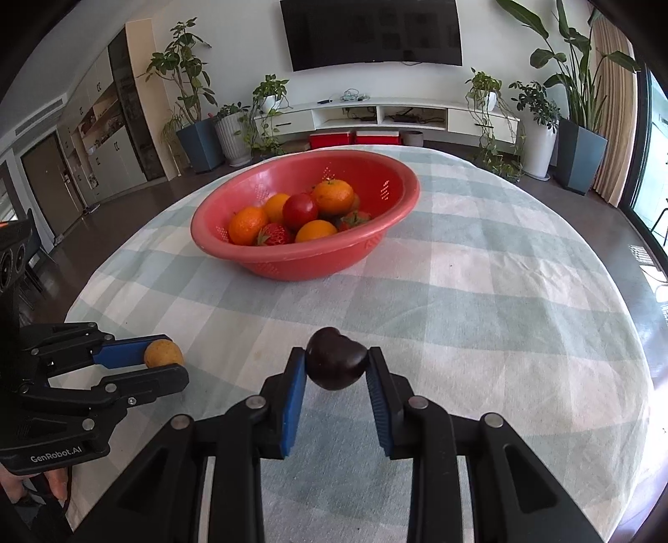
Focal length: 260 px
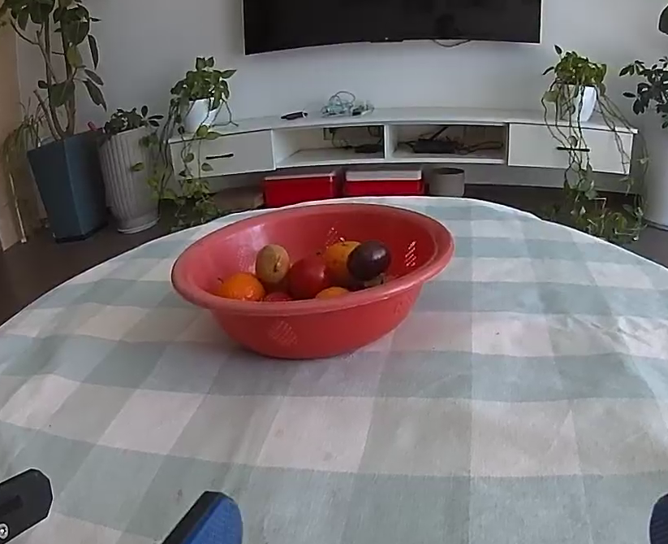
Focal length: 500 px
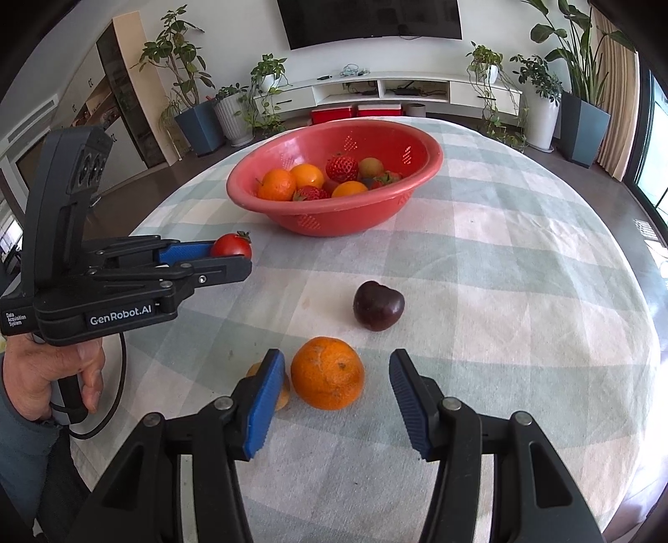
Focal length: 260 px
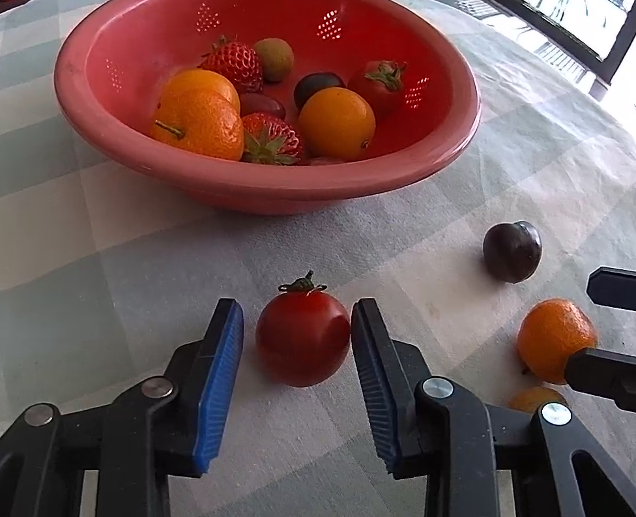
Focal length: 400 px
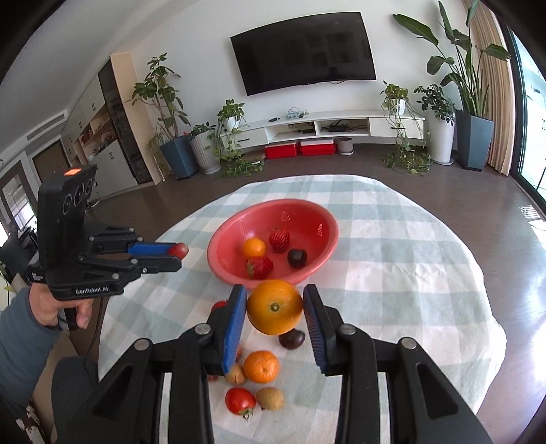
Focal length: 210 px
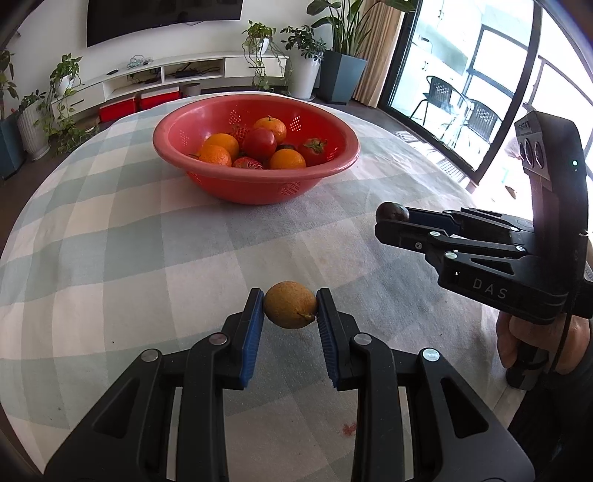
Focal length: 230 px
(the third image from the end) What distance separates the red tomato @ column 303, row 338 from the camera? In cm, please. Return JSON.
{"estimate_cm": 12.2}
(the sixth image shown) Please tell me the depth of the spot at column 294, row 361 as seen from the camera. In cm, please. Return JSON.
{"estimate_cm": 12.5}
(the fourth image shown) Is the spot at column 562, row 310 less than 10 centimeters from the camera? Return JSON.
{"estimate": false}
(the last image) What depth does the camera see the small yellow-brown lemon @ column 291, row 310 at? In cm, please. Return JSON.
{"estimate_cm": 10.9}
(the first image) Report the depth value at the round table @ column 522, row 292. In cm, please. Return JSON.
{"estimate_cm": 16.1}
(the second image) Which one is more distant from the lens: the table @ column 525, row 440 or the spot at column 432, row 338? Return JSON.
{"estimate": "spot at column 432, row 338"}
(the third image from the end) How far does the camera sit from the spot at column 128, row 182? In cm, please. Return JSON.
{"estimate_cm": 17.3}
